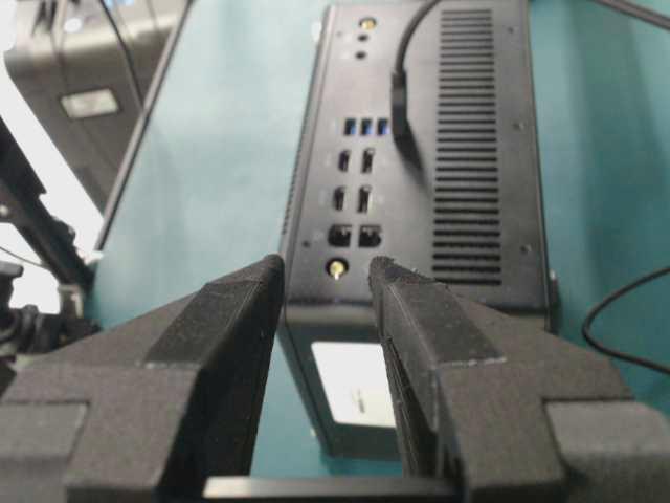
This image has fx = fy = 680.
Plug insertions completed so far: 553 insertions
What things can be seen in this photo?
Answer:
There is a boxy electronic device with ports and vents, some cables, a pair of gripper fingers, and other equipment at the left.
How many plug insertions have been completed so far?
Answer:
So far, 553 insertions have been completed.
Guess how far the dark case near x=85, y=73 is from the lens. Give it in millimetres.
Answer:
~1136 mm.
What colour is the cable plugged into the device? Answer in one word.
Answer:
Black
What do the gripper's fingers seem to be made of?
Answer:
They seem to be made of dark plastic or rubber.
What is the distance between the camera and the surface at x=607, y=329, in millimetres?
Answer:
~439 mm.
